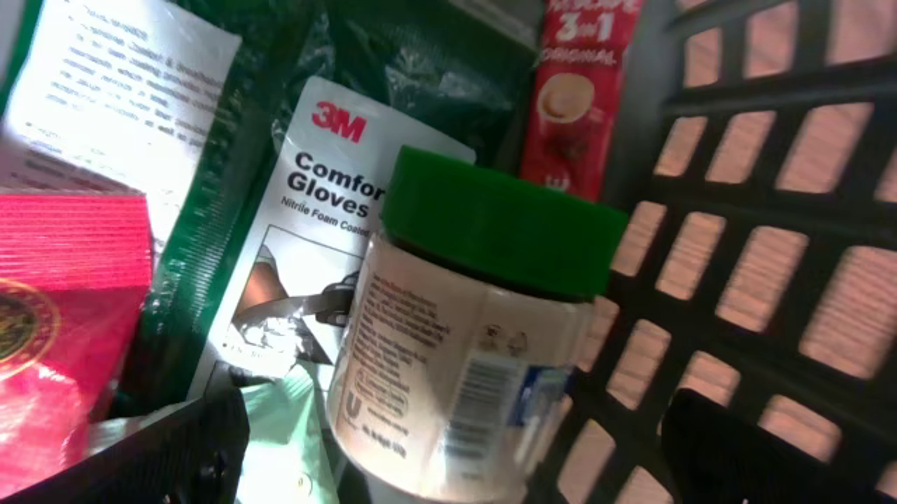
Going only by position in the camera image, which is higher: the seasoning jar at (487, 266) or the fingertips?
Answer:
the seasoning jar at (487, 266)
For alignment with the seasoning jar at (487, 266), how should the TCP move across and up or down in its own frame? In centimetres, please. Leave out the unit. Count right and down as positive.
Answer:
[0.9, -2.5]
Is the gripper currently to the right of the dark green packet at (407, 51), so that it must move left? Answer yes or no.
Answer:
yes
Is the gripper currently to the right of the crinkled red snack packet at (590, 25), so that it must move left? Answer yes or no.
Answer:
no
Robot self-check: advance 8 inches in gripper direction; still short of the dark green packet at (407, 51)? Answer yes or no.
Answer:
no
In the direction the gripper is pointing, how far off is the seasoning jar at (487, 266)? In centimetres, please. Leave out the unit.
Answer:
1.9
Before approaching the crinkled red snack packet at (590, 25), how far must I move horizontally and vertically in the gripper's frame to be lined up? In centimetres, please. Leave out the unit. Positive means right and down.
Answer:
[4.6, -7.4]
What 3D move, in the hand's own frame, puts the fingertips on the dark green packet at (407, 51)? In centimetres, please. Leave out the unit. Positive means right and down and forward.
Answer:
[-1.4, -6.6, 8.6]
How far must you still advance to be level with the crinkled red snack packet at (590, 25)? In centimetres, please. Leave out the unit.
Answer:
9.6
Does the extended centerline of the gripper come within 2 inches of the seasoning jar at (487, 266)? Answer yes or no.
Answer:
yes
